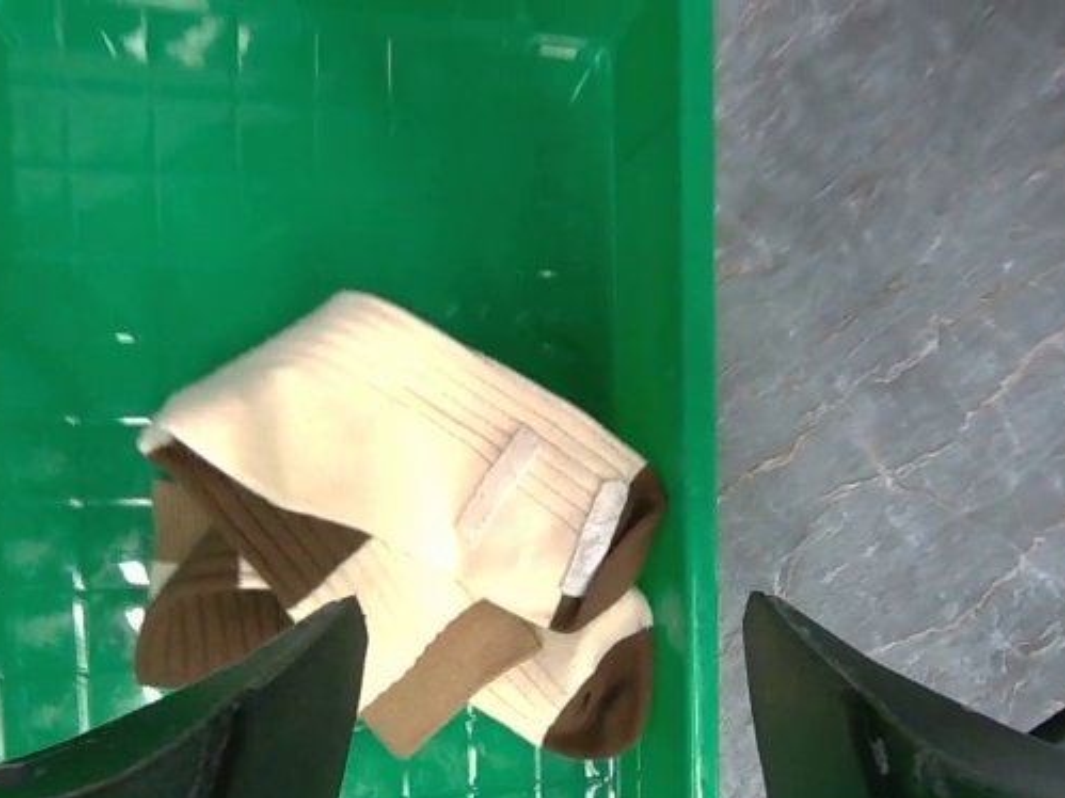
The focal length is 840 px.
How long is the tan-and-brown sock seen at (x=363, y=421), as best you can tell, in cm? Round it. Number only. 14
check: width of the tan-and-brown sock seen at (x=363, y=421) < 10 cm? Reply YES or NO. YES
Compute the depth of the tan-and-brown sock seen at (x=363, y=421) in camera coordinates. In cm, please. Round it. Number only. 26
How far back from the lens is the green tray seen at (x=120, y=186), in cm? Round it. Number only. 27
